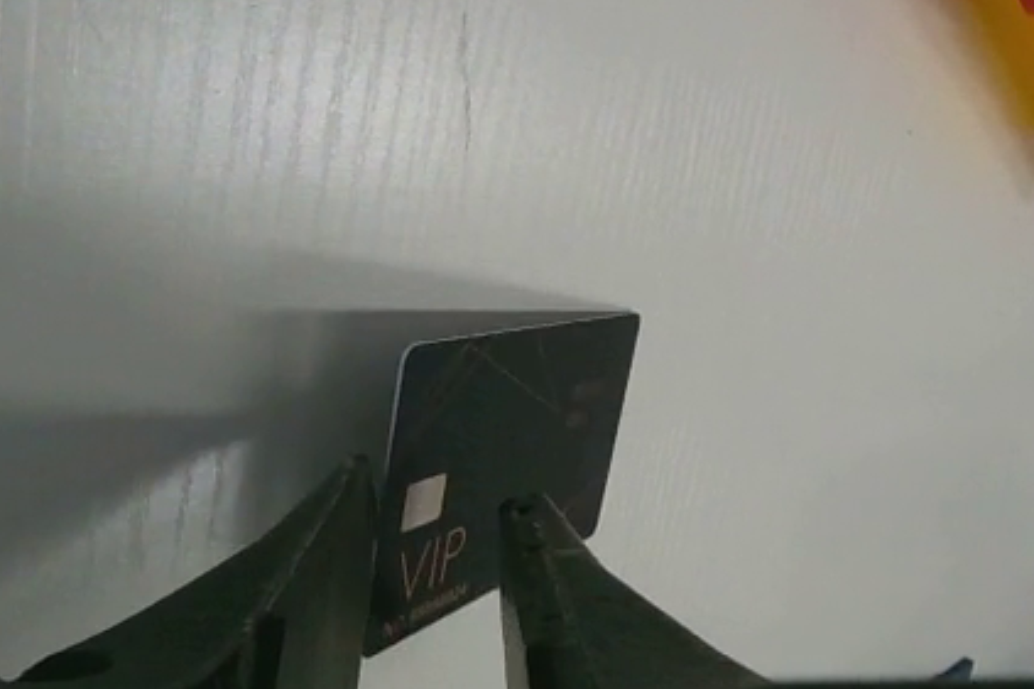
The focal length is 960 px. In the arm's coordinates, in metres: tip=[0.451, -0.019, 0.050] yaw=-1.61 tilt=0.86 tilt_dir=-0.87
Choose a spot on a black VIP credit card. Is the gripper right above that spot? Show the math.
Black VIP credit card: at (508, 415)
Going straight down, the gripper lands at: (380, 483)
Gap right in the picture ≈ 0.030 m
Gap up in the picture ≈ 0.003 m
Picture right, in the arm's axes = (cos(yaw), sin(yaw)) = (cos(-1.61), sin(-1.61)) = (-0.039, -0.999)
Picture up, in the arm's axes = (-sin(yaw), cos(yaw)) = (0.999, -0.039)
Move = gap right * picture right + gap up * picture up = 0.030 * (-0.039, -0.999) + 0.003 * (0.999, -0.039) = (0.002, -0.030) m
Goal = tip + move = (0.451, -0.019) + (0.002, -0.030) = (0.453, -0.049) m
Length of the move = sqrt(0.002^2 + (-0.030)^2) = 0.030 m
Lined up (within 0.02 m)? 0.030 >= 0.02, so no
